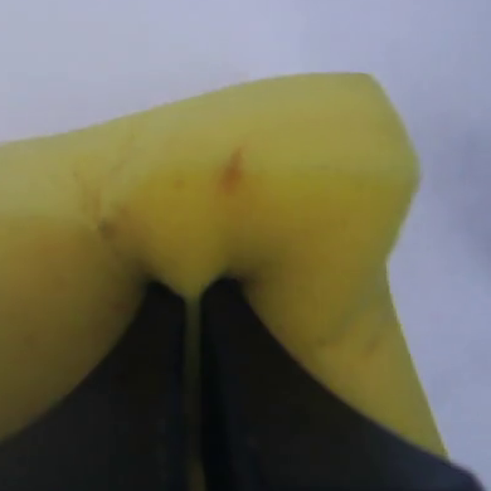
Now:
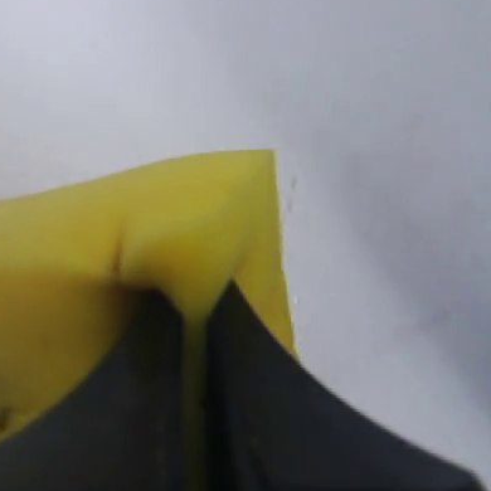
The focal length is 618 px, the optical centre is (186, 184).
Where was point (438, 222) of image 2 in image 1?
out of view
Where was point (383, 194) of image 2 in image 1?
out of view
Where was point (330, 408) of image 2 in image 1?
on the gripper
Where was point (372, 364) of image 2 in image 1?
out of view
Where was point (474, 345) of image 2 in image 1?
out of view
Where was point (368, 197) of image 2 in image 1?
out of view
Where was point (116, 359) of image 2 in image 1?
on the gripper
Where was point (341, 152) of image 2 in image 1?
[474, 129]
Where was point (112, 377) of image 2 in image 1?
on the gripper
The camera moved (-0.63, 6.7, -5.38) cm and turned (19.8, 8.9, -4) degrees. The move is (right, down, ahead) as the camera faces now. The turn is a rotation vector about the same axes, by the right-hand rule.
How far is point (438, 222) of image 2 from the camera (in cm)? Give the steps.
Match in image 1: out of view, so can't triangulate
Depth ≈ 25.1 cm
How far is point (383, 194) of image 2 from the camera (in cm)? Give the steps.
Match in image 1: out of view, so can't triangulate
Depth ≈ 24.7 cm
